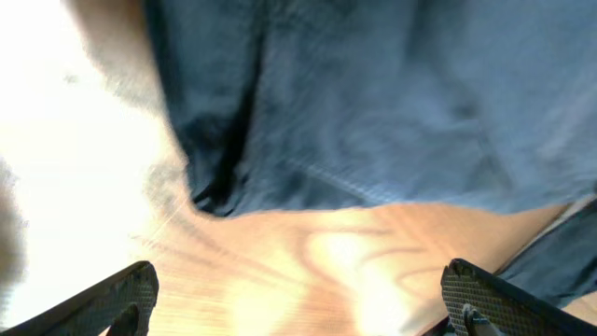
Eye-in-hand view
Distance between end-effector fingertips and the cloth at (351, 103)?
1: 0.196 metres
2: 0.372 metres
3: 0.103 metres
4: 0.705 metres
3: 0.103 metres
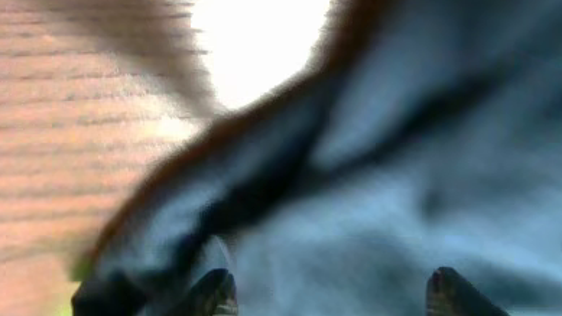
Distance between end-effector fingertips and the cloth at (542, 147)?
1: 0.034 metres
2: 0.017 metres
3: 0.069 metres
3: 0.069 metres
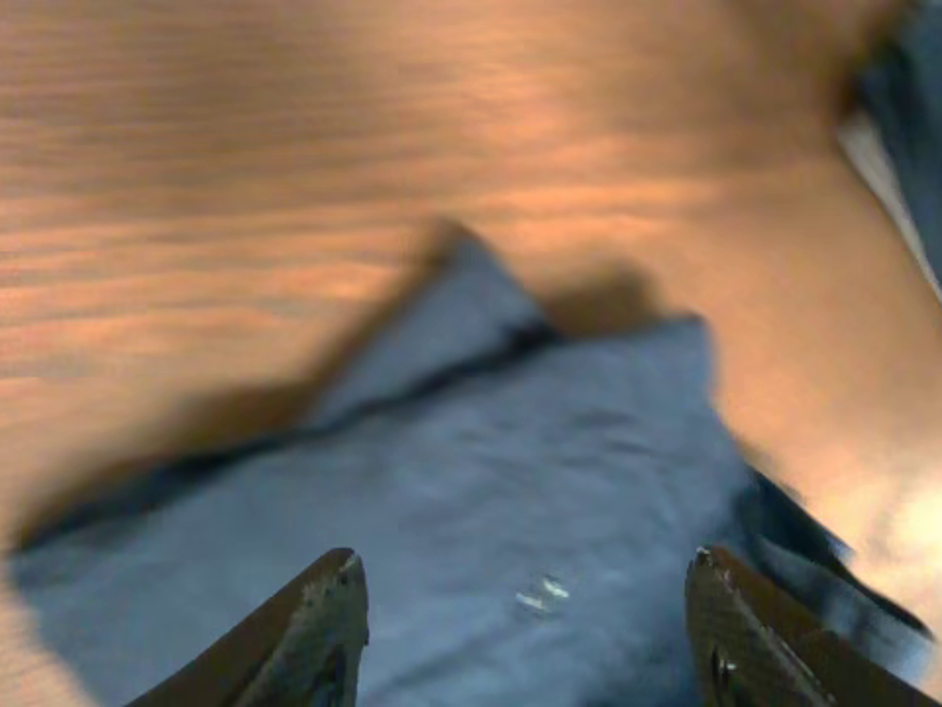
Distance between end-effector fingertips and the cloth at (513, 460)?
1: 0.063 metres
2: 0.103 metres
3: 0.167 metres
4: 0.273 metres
3: 0.167 metres
